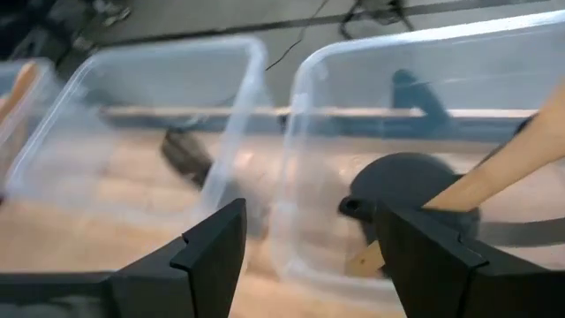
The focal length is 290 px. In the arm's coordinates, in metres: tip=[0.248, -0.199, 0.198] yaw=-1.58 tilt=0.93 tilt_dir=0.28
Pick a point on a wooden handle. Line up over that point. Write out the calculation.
Wooden handle: pixel (521, 159)
Where the gripper would land: (376, 278)
Offset right in the picture ≈ 0.118 m
Offset up in the picture ≈ 0.061 m
Picture right, in the arm's axes = (cos(yaw), sin(yaw)) = (cos(-1.58), sin(-1.58)) = (-0.009, -1.000)
Picture up, in the arm's axes = (-sin(yaw), cos(yaw)) = (1.000, -0.009)
Move = offset right · picture right + offset up · picture up = 0.118 · (-0.009, -1.000) + 0.061 · (1.000, -0.009) = (0.060, -0.119) m
Target = tip + move = (0.248, -0.199) + (0.060, -0.119) = (0.308, -0.318) m
Length of the move = √(0.060² + (-0.119)²) = 0.133 m
Lined up already (within 0.02 m)? 0.133 ≥ 0.02, so no
